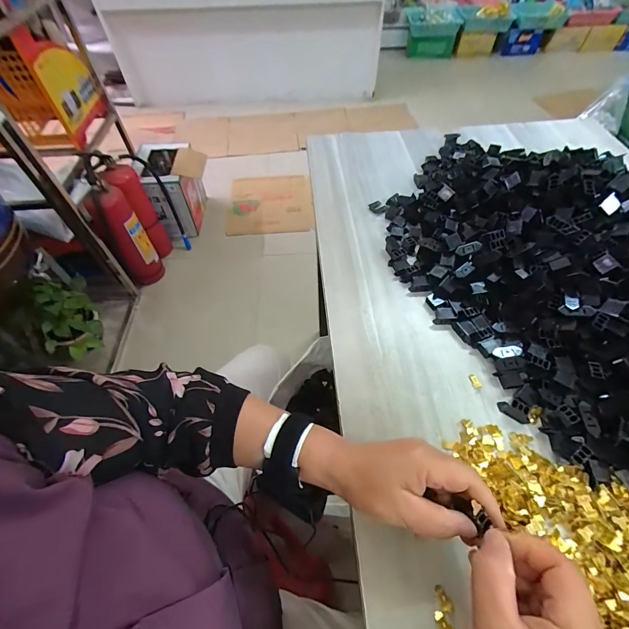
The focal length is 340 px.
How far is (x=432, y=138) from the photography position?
0.635 metres

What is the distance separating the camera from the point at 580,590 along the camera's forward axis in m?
0.199

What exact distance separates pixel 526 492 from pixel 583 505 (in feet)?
0.152

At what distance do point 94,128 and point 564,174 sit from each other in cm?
191.0

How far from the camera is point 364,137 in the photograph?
67.4 cm

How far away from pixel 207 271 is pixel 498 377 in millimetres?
1379

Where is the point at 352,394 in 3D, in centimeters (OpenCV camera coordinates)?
(4.2, 8.9, 37.7)

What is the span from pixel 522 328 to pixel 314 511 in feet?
0.985

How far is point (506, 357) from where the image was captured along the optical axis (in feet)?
1.227

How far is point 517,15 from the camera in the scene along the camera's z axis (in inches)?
79.87

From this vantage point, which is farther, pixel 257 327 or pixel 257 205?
pixel 257 205

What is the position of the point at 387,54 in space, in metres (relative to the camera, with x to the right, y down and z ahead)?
(0.501, -1.784, 2.317)

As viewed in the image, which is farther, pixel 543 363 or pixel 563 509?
pixel 543 363

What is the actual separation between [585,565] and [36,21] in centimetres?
201.5

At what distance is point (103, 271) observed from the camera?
129.6cm

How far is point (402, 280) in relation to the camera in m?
0.457

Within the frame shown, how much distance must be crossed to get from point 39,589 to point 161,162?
177.8cm

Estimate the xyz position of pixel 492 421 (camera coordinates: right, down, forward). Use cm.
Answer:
(18.5, 11.2, 35.1)

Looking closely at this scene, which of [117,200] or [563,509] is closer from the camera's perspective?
[563,509]

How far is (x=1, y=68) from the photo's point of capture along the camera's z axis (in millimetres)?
1137

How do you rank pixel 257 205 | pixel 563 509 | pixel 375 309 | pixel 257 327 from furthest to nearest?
pixel 257 205
pixel 257 327
pixel 375 309
pixel 563 509

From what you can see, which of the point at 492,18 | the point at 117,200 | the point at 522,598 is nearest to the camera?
the point at 522,598

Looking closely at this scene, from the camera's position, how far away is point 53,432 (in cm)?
21.4
